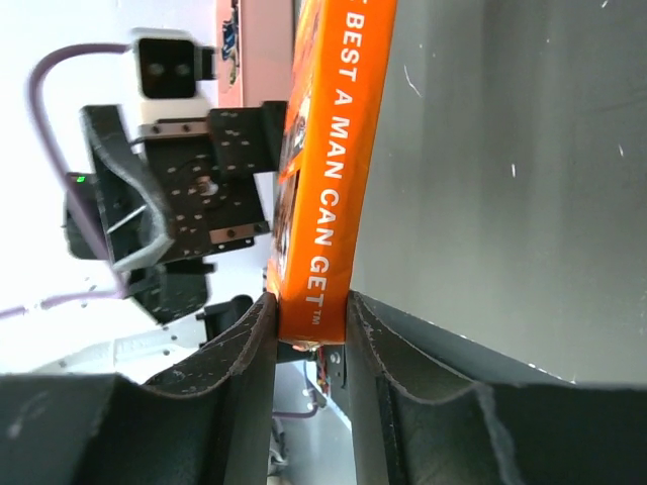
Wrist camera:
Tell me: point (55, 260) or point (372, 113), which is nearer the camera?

point (372, 113)

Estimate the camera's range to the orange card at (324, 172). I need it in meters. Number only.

0.128

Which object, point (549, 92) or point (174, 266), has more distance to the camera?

point (174, 266)

